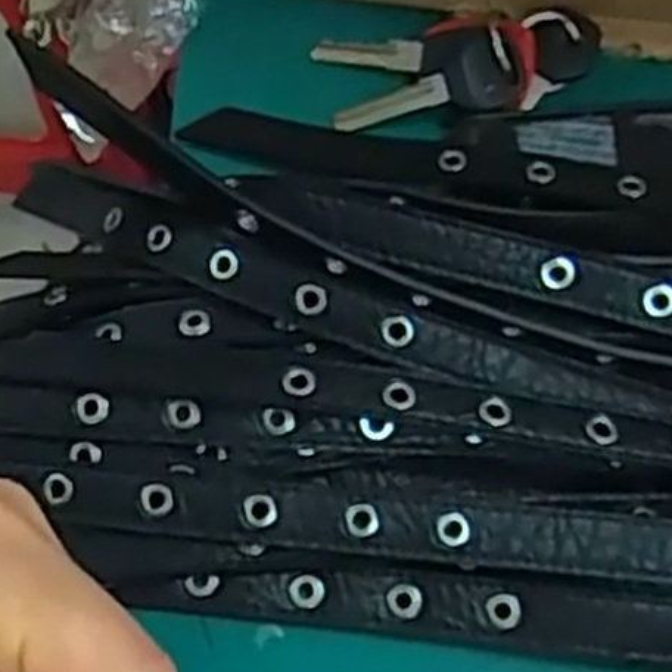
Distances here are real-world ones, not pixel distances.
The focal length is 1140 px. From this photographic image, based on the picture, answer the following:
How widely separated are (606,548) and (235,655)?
115mm

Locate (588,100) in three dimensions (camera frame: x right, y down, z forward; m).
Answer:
(0.093, -0.087, 0.418)

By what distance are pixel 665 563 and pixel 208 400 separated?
14.4 cm

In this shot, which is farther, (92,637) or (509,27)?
(509,27)

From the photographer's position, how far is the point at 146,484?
350 mm

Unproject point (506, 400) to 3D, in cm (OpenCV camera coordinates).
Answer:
(5.2, 1.9, 35.1)

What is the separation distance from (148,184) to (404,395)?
10.8cm

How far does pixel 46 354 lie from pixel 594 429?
17.5 centimetres

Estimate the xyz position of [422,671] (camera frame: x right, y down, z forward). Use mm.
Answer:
(26, 100, 345)

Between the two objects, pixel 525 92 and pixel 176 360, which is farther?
pixel 525 92

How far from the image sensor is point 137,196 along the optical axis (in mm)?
383

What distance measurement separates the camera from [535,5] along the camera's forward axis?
41.9cm

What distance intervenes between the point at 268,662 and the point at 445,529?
6.6 centimetres

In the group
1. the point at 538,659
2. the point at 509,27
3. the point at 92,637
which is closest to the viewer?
the point at 92,637

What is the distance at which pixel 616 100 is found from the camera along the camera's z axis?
41.8 centimetres

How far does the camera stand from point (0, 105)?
1273 mm

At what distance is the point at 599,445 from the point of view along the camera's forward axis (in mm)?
344

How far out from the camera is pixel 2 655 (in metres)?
0.215

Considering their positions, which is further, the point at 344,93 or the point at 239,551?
the point at 344,93

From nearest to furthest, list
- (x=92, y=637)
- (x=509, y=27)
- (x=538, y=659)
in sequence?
(x=92, y=637), (x=538, y=659), (x=509, y=27)

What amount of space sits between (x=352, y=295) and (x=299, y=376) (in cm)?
3.0

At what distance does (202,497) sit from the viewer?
0.347 metres

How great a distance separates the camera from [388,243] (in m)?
0.358
